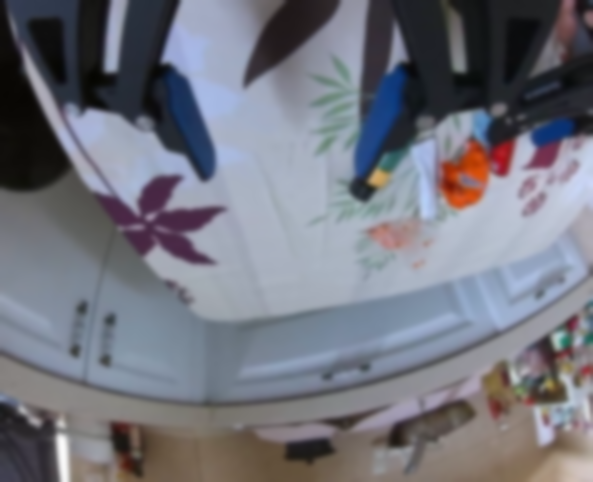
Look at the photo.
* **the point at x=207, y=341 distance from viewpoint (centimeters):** 76.9
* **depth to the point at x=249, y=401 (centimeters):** 61.9
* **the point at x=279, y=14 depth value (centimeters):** 10.1
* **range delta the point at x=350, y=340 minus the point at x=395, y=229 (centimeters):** 37.3
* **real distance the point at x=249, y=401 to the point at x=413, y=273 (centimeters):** 54.7
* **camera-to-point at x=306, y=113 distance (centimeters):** 15.4
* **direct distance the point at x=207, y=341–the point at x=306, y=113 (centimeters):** 78.5
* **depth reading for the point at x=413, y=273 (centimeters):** 36.2
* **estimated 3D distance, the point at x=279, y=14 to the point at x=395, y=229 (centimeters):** 21.3
